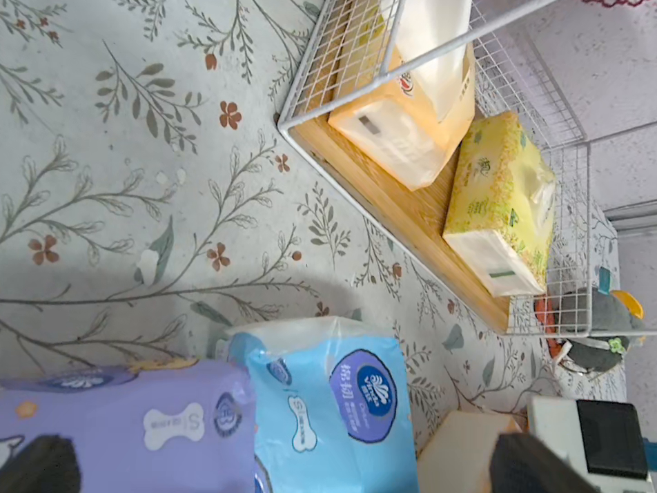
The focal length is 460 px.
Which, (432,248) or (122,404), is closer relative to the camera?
(122,404)

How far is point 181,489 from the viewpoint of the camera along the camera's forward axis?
157mm

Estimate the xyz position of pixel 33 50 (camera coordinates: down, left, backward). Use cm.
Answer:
(-8.1, 13.1, -18.9)

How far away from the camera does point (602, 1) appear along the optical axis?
0.54 m

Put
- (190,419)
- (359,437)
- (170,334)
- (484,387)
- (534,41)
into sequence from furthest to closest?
(534,41) → (484,387) → (359,437) → (170,334) → (190,419)

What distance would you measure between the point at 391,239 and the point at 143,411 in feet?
0.79

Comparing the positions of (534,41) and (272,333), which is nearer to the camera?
(272,333)

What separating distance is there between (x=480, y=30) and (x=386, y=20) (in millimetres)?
93

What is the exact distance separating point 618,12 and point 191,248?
578mm

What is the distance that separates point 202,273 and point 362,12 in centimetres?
19.3

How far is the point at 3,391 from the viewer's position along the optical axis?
0.423 ft

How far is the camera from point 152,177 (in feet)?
0.73

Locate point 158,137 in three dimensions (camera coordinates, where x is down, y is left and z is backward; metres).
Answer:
(-0.052, 0.088, -0.227)

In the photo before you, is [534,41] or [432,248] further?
[534,41]

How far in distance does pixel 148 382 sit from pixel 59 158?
102 mm

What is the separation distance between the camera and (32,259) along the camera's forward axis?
18.3 cm

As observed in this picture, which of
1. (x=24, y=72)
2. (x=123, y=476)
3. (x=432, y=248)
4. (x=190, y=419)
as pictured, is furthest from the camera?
(x=432, y=248)

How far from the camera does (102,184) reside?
0.20m

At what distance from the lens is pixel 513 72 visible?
614mm

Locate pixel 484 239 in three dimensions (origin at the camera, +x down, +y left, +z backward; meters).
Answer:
(-0.006, -0.120, -0.374)

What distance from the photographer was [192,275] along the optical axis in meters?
0.23

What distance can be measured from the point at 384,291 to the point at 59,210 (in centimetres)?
22.4

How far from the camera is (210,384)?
176 mm
